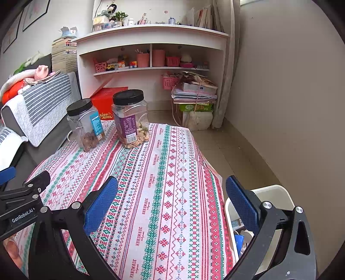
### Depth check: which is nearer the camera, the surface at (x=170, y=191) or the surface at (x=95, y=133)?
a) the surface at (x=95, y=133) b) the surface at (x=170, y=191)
b

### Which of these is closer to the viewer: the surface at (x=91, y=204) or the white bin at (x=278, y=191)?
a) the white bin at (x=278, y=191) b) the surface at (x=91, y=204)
b

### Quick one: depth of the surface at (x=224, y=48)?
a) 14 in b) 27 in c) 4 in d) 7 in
b

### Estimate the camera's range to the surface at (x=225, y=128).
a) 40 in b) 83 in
a

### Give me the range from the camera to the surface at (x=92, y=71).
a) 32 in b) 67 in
a

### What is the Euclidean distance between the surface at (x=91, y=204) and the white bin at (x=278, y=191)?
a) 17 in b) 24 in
a

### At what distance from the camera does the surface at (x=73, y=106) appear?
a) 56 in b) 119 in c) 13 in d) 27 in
c

